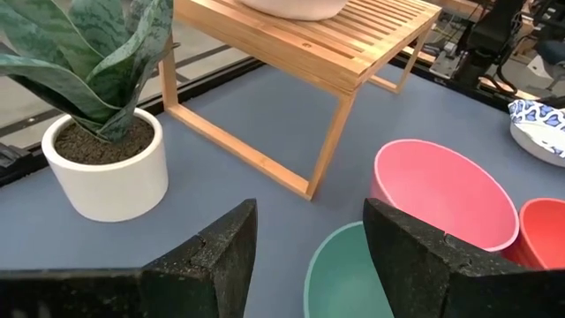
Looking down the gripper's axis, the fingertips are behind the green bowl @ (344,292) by 10.6 cm.
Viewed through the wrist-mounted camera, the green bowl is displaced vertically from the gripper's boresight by 14.4 cm down.
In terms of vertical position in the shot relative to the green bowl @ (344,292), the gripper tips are further up.
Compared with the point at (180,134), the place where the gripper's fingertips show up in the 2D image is lower.
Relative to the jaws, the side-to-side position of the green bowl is 4.3 cm to the right.
